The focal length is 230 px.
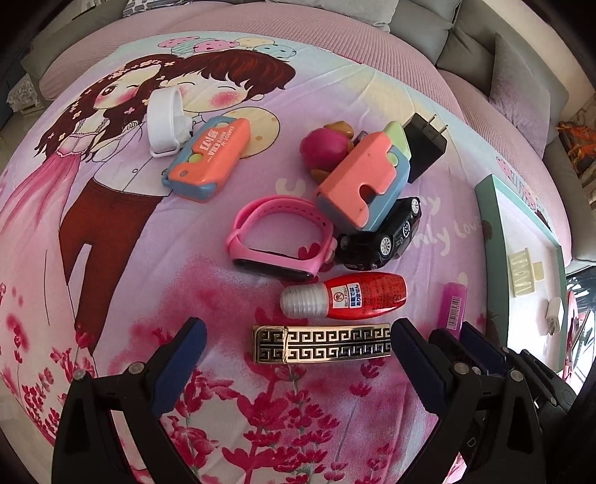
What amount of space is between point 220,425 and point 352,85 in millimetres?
337

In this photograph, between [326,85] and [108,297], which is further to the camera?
[326,85]

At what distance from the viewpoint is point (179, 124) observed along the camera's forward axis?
0.147 metres

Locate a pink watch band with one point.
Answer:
(279,238)

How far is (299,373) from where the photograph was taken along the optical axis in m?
0.116

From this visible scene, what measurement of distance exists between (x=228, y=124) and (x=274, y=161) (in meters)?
0.045

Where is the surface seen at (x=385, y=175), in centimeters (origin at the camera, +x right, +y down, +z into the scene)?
(5.4, -4.9, 12.5)

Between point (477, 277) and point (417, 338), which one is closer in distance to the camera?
point (417, 338)

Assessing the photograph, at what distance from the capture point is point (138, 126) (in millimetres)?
144

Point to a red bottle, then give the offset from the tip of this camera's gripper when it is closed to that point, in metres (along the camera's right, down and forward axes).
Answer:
(350, 294), offset (0.029, -0.014, -0.010)

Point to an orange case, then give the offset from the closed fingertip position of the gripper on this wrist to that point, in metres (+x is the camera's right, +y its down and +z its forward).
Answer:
(209, 156), offset (-0.055, -0.097, -0.004)

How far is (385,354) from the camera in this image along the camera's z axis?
0.119 metres

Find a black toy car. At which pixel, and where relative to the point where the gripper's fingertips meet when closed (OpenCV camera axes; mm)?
(384, 238), offset (47, -44, -14)

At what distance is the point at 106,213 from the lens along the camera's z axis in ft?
0.384

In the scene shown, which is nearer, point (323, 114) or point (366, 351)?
point (366, 351)

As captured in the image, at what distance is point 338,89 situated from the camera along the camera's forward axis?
0.660ft

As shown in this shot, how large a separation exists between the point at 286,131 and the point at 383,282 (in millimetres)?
138

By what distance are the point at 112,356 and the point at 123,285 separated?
0.148 feet

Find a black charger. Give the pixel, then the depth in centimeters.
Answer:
[425,145], 14.6 centimeters

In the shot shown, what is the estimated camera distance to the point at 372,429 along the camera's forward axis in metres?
0.111

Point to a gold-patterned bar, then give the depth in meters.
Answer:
[322,343], 0.113 meters

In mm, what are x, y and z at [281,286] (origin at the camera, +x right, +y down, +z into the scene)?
(-9, 17, 131)

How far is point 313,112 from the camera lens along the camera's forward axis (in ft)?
0.589
